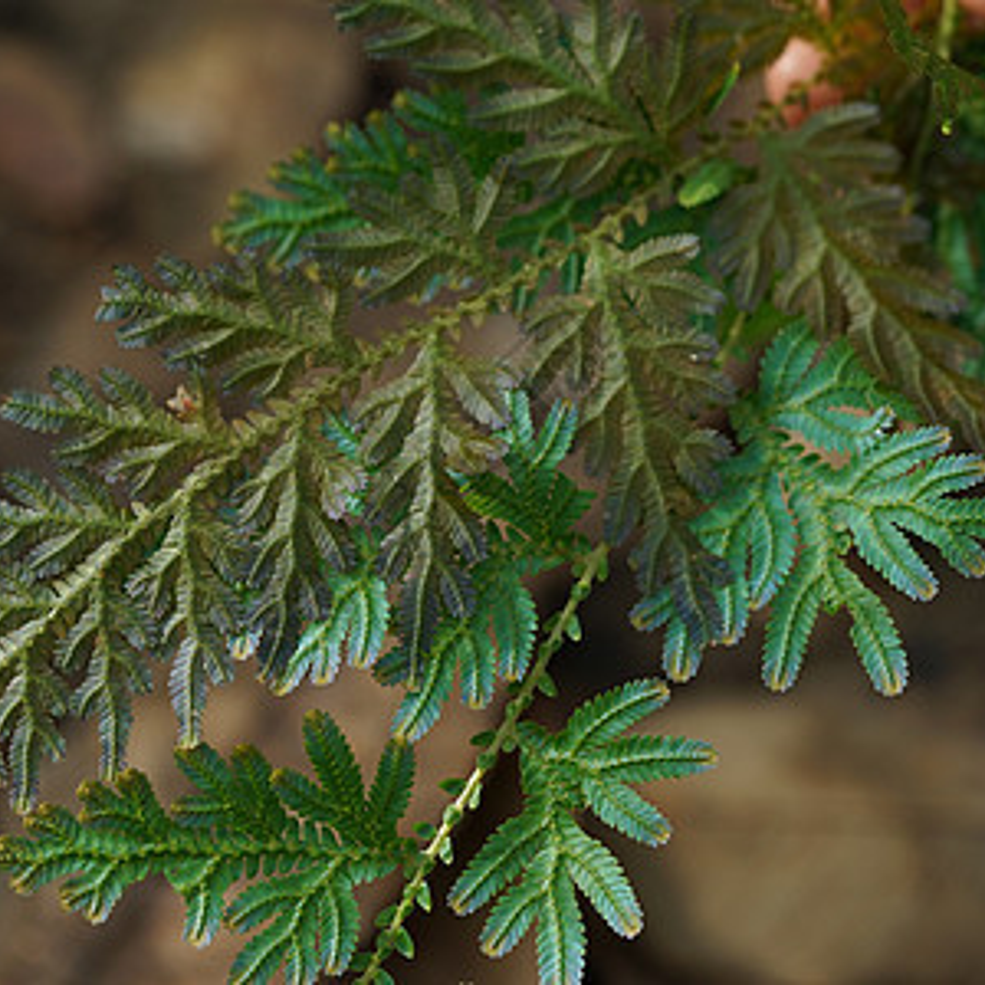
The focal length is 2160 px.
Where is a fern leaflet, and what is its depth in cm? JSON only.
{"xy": [838, 510], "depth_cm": 30.6}
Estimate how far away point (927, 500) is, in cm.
29.8
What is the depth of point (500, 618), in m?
0.30
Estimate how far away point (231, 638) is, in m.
0.30
